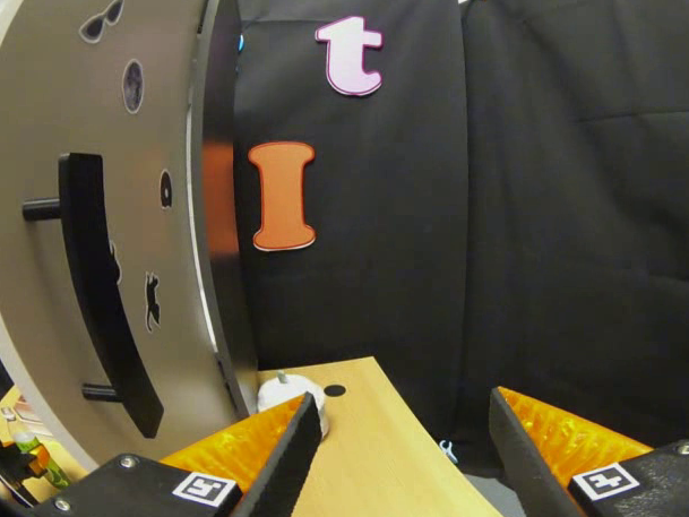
The table at <373, 496> appears at a camera distance of 20.2 inches.
The spot at pixel <154, 82> appears at a camera distance of 10.6 inches.
The spot at pixel <145, 14> appears at a camera distance of 7.8 inches.
The spot at pixel <448, 382> appears at a camera distance of 50.5 inches.
